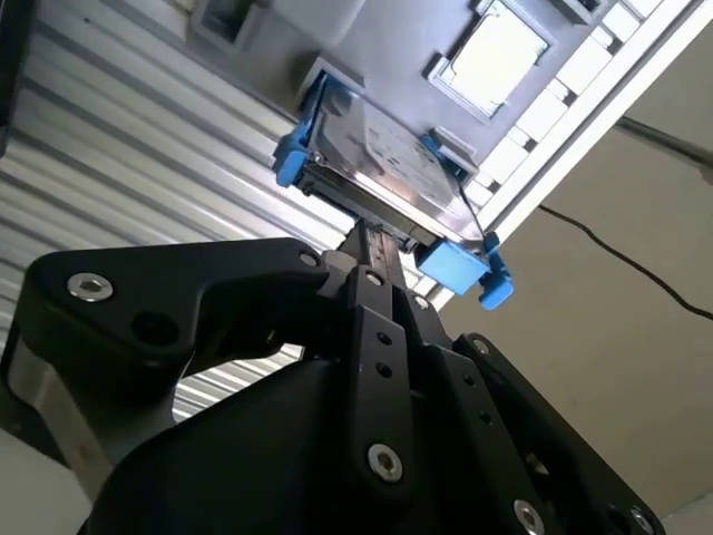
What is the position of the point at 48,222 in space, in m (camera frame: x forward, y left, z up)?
(0.372, 0.261, 0.037)

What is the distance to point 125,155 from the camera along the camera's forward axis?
1.126 feet

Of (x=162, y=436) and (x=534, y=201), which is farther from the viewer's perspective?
(x=534, y=201)

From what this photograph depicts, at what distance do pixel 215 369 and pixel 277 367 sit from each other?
0.07m

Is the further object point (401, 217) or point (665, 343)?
point (665, 343)

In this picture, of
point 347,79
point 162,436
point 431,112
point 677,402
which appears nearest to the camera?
point 162,436

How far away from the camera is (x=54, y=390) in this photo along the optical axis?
0.232 feet

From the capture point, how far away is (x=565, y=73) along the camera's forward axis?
0.30 metres

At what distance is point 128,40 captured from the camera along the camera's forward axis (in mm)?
302

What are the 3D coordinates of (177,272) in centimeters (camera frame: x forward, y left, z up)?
(8.5, 3.4, -0.1)

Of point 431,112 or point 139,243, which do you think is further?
point 139,243

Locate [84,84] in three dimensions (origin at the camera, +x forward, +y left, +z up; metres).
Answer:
(0.316, 0.196, 0.132)

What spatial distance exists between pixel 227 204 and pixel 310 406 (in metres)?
0.31

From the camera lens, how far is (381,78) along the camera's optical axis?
0.984ft

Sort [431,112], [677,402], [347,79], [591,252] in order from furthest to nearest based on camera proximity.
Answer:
[677,402] → [591,252] → [431,112] → [347,79]

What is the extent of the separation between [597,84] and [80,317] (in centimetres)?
35.2

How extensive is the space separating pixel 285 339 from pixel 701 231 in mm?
1721

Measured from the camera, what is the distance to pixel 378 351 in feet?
0.29

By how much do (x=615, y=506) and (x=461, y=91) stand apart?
0.27 meters

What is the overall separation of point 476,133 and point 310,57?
12.9 cm

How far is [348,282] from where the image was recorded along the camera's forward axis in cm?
11.9

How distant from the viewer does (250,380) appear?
471 millimetres

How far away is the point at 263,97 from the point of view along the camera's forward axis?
31.8 cm
